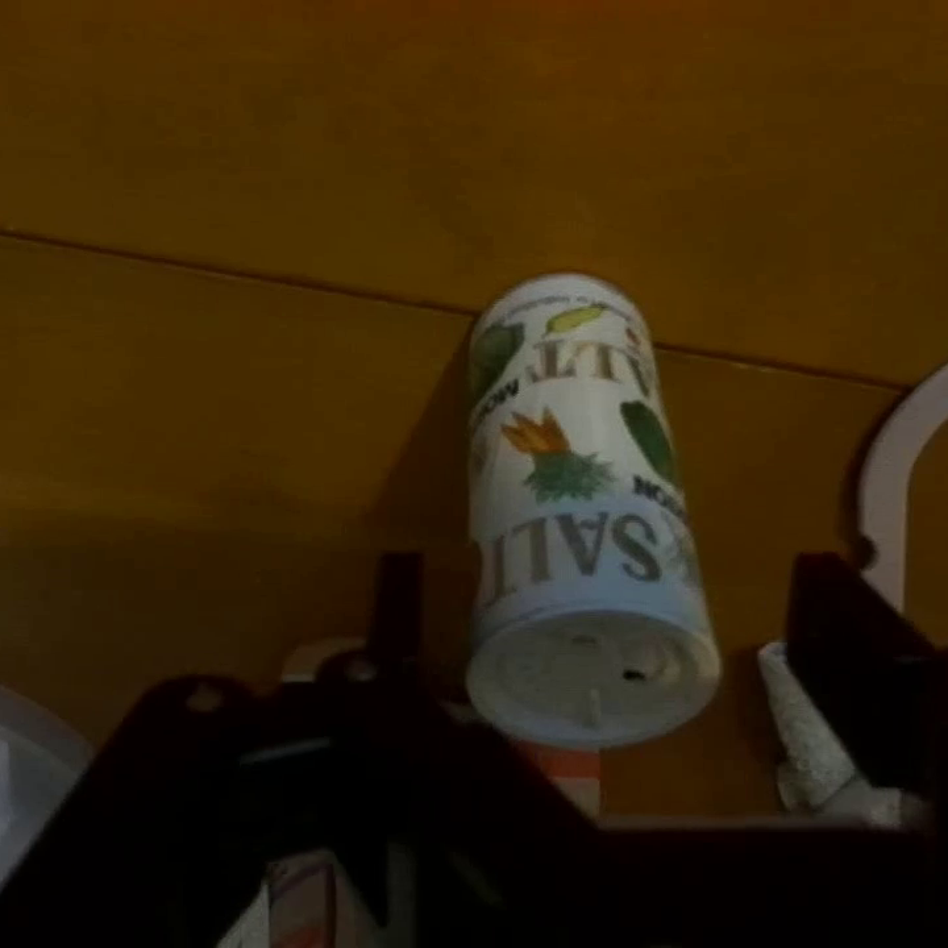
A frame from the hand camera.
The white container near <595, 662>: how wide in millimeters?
approximately 37 millimeters
